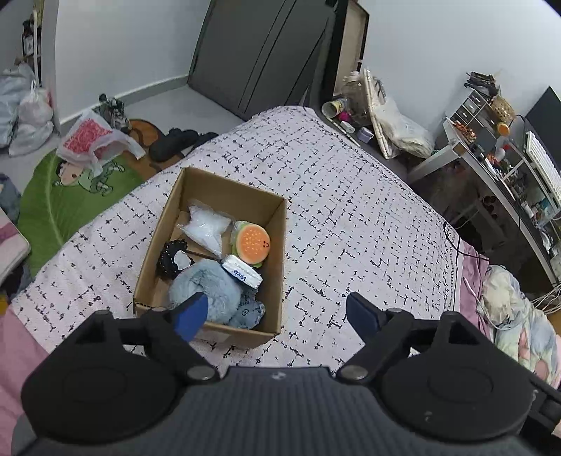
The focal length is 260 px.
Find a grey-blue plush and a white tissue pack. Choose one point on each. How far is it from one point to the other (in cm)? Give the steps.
Grey-blue plush: at (210, 284), depth ≈ 29.1 cm
White tissue pack: at (242, 274), depth ≈ 31.2 cm
Difference in the image plane ≈ 3.6 cm
Depth difference = 31.2 − 29.1 = 2.1 cm
Straight-line distance = √(difference in the image plane² + depth difference²) = √(3.6² + 2.1²) = 4.2 cm
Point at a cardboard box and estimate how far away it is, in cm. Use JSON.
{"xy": [277, 242], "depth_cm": 34.6}
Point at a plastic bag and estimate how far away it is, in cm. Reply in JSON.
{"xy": [91, 140], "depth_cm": 81.1}
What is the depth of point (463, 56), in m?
0.692
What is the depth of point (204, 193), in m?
0.369
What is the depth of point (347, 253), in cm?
47.9
